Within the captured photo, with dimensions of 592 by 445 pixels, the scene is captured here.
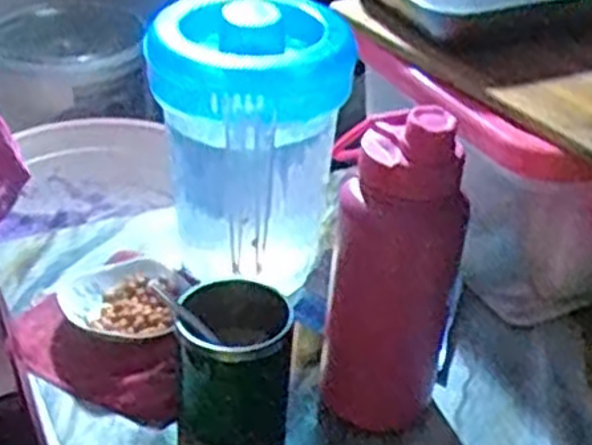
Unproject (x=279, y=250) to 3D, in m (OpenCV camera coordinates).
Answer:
(-0.015, 0.025, 0.802)

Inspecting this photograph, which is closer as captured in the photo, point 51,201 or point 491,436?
point 491,436

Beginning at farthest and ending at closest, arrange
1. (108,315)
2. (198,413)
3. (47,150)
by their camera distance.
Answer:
(47,150), (108,315), (198,413)

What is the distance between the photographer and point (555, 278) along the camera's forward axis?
2.618 feet

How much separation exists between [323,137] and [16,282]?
12.55 inches

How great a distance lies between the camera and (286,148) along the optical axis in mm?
711

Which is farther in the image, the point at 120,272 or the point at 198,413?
the point at 120,272

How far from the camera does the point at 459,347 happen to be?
75.0 cm

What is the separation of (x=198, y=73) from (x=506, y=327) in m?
0.352

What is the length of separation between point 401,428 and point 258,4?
35.2cm

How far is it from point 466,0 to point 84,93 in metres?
0.592

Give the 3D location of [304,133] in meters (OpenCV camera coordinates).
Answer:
(0.007, -0.071, 0.714)

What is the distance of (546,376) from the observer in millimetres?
740

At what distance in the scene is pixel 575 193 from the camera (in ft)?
2.514

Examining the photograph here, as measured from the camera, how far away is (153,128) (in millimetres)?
1237

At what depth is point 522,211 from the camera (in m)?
0.783

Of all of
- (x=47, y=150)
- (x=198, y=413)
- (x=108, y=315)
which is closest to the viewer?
(x=198, y=413)

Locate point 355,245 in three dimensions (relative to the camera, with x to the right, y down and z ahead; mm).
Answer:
(42, 16, 625)

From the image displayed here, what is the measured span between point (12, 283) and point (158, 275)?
0.156 meters

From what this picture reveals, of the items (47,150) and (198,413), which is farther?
(47,150)

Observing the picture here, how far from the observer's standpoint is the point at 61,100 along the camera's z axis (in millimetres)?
1259

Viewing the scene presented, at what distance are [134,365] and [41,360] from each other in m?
0.079

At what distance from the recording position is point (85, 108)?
1.295 meters
